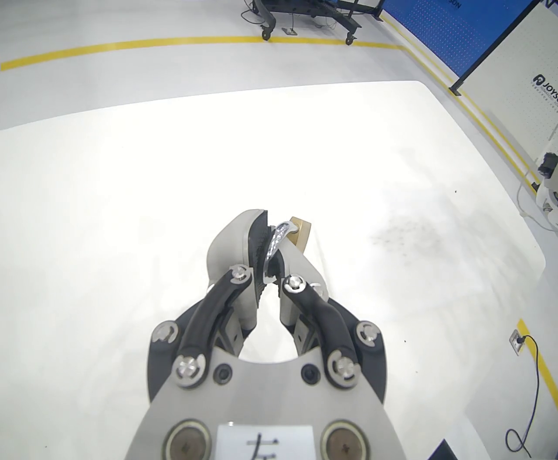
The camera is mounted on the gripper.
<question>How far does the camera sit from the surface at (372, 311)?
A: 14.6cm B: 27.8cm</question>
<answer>B</answer>
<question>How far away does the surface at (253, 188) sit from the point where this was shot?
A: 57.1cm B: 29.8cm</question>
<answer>B</answer>
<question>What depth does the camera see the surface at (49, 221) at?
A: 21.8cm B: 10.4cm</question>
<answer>A</answer>
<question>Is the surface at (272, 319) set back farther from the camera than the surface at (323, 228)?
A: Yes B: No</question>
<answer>B</answer>
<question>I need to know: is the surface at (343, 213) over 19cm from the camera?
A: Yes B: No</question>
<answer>A</answer>
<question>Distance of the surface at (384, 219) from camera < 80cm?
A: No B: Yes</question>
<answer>B</answer>
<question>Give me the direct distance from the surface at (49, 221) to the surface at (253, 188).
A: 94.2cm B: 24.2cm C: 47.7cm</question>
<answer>B</answer>
